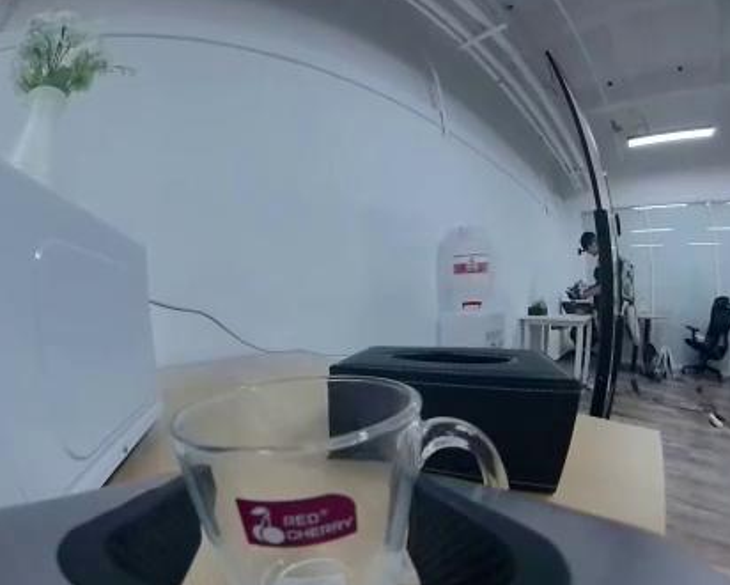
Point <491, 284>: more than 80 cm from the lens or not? Yep
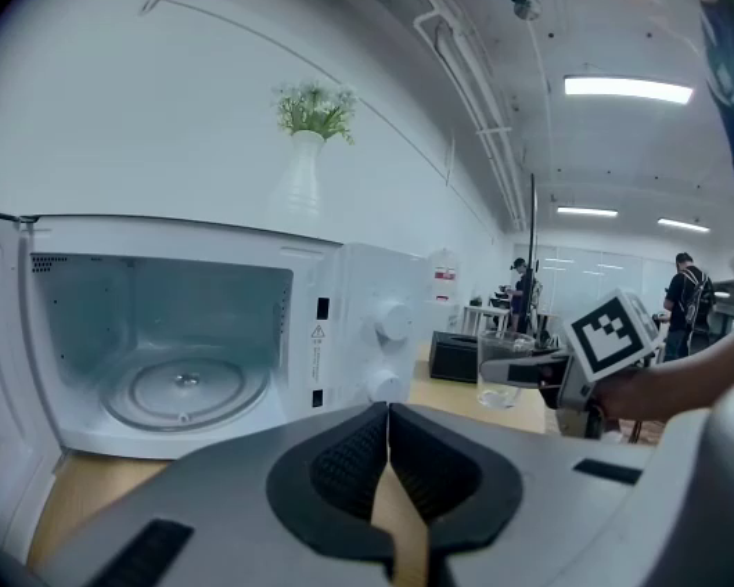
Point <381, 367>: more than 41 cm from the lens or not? Nope
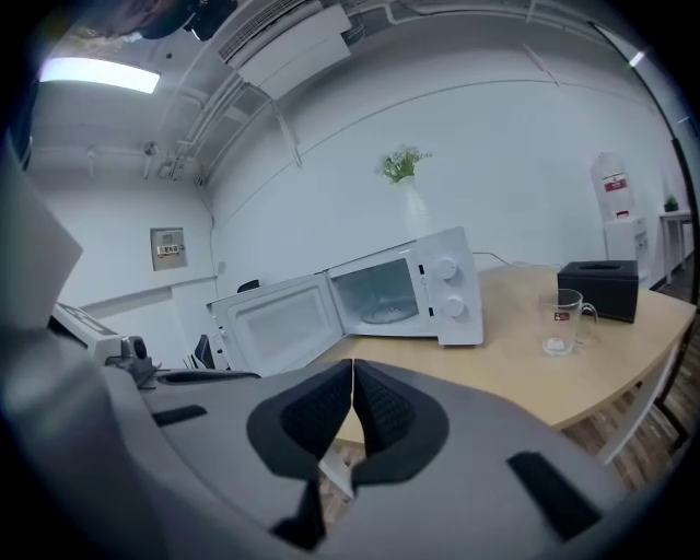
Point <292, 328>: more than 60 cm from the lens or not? Nope
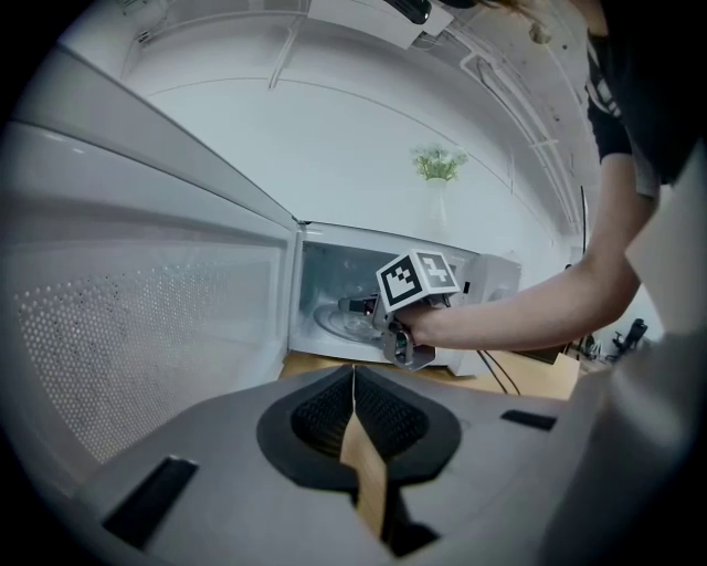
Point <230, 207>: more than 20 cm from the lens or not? Nope
